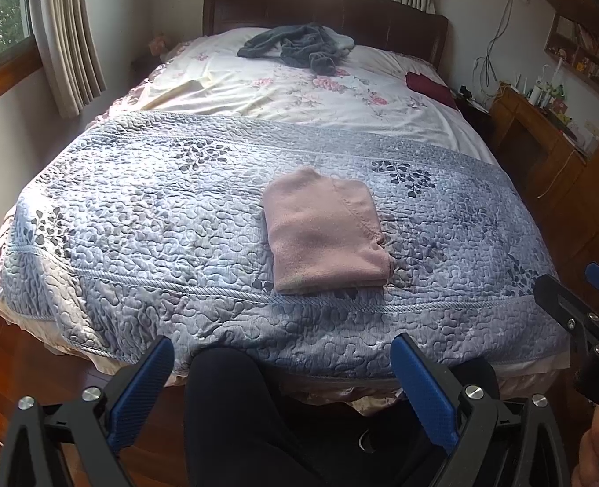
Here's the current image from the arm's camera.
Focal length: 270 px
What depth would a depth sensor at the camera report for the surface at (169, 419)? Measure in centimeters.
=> I'd estimate 73.2 centimetres.
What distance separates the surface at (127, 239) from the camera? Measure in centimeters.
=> The depth is 46.4 centimetres.
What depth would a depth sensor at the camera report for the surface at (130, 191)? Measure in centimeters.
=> That's 54.5 centimetres.
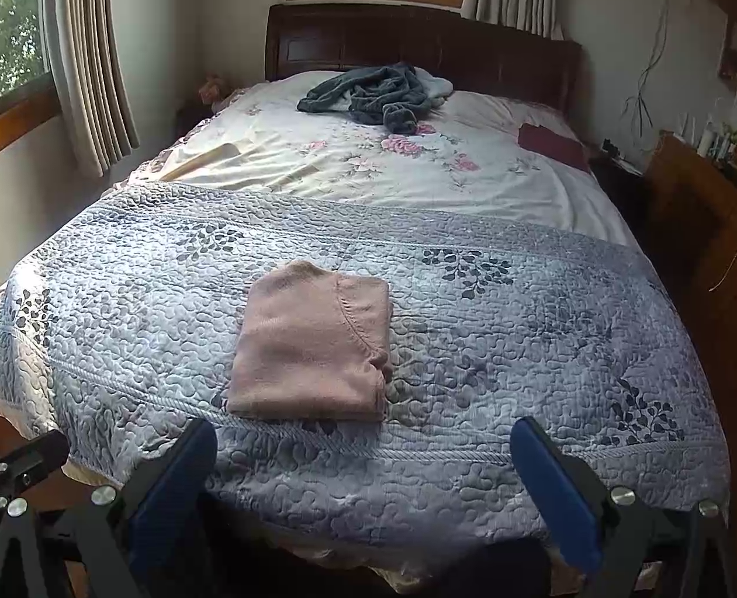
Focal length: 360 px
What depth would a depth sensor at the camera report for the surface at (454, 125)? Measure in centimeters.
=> I'd estimate 138.3 centimetres.
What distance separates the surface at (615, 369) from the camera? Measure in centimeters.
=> The depth is 52.4 centimetres.
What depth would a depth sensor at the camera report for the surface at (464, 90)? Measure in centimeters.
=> That's 168.9 centimetres.
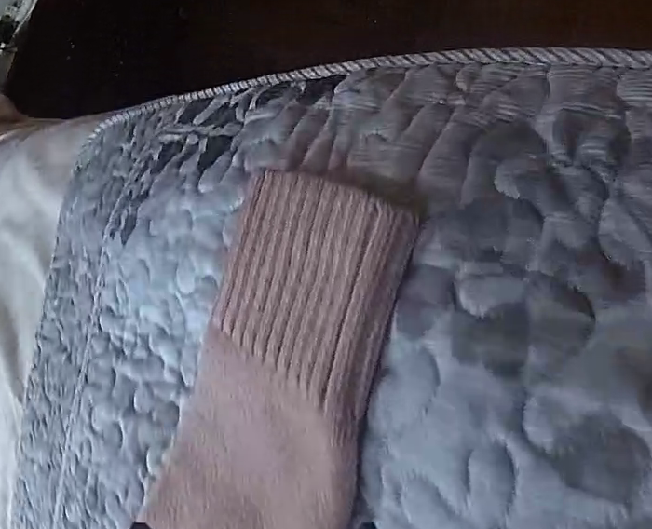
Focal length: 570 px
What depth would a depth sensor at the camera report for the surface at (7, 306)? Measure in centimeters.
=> I'd estimate 59.9 centimetres.
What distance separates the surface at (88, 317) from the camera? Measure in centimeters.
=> The depth is 38.3 centimetres.
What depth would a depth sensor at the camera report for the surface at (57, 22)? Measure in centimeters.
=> That's 132.1 centimetres.
